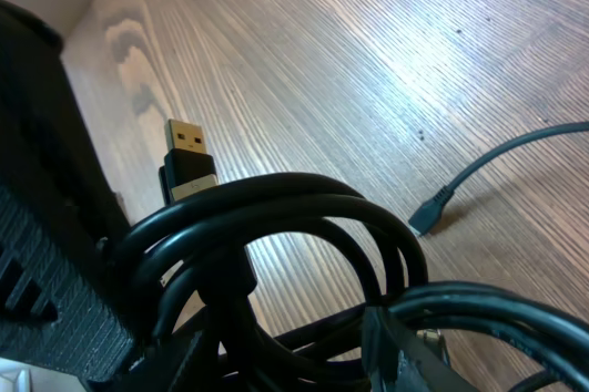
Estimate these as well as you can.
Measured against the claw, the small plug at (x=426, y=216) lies right.
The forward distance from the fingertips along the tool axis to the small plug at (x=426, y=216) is 155 mm.
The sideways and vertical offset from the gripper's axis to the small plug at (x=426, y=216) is 92 mm right and 51 mm down.
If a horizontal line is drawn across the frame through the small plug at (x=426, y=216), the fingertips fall below it.
